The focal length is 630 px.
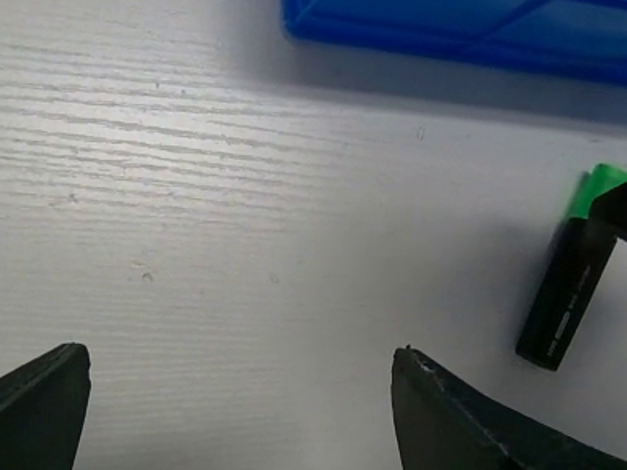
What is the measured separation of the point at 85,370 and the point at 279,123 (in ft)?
0.52

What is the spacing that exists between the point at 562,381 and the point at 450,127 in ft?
0.46

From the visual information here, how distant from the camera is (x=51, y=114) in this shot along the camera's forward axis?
0.24m

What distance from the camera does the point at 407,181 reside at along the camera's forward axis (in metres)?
0.30

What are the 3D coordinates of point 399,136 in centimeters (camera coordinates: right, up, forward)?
(3.9, 4.5, 29.9)

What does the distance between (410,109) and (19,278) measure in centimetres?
18.8

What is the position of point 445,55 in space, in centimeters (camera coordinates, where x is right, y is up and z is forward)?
(6.1, 8.3, 30.7)

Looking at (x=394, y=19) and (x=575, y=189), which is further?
(x=575, y=189)

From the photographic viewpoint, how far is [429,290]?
0.30 m

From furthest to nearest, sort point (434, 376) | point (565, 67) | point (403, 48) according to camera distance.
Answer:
point (565, 67) > point (403, 48) > point (434, 376)

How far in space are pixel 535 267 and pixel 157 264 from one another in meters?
0.19

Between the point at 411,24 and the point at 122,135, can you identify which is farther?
the point at 411,24

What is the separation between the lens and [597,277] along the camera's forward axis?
31.9cm

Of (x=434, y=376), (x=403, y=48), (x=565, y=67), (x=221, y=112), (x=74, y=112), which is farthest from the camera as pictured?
(x=565, y=67)

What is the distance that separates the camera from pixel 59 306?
23.6 centimetres

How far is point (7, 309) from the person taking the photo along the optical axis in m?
0.23

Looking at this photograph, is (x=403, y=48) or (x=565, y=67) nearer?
(x=403, y=48)

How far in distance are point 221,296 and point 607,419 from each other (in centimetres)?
21.6

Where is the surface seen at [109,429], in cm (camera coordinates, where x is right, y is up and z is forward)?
(-8.1, -7.7, 23.9)

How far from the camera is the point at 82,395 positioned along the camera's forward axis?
0.14 meters

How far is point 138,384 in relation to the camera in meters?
0.24

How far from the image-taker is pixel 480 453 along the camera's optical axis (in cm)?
8.6

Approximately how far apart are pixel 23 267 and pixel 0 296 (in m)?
0.01
